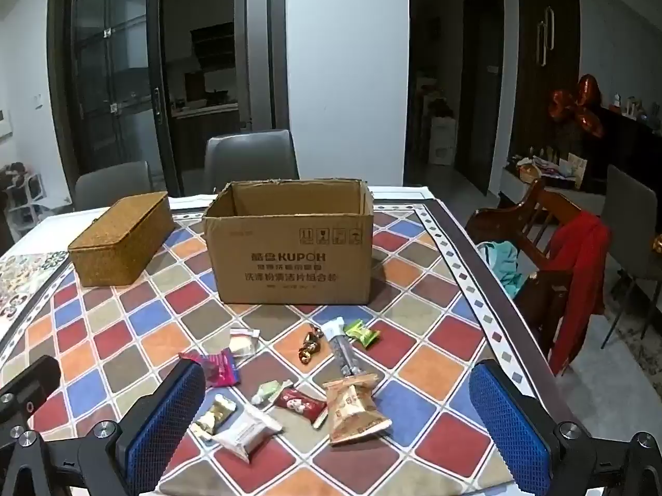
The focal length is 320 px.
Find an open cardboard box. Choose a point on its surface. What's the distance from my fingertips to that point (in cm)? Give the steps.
Where the fingertips would meet: pixel (340, 354), depth ≈ 12.9 cm
Open cardboard box: pixel (291, 246), depth ≈ 42.4 cm
Ahead = object depth - fingertip depth = 42.4 - 12.9 = 29.5 cm
Right of the fingertips ≈ -6.2 cm
Down from the fingertips ≈ -6.2 cm
Straight-line distance = sqrt(ahead^2 + right^2 + down^2) = sqrt(29.5^2 + (-6.2)^2 + (-6.2)^2) = 30.8 cm
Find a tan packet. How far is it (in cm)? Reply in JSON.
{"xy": [354, 407], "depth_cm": 30.6}
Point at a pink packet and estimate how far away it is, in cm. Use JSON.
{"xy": [221, 368], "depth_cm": 36.1}
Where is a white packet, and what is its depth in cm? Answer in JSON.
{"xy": [249, 433], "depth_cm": 28.6}
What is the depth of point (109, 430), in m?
0.06
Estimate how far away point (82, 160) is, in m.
1.59
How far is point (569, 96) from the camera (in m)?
1.83
